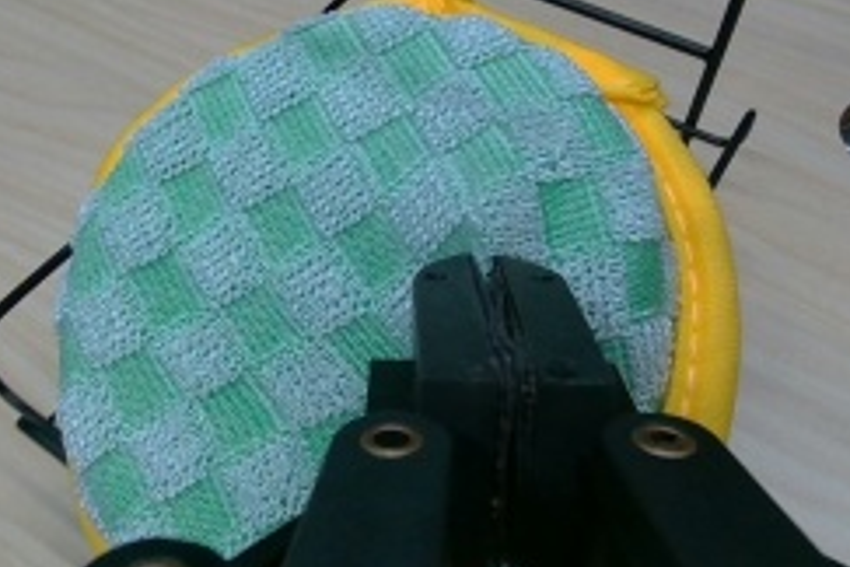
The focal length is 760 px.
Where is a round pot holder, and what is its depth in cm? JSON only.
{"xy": [414, 134], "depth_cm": 12.9}
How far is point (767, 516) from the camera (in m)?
0.061
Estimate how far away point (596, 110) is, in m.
0.127
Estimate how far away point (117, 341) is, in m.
0.134
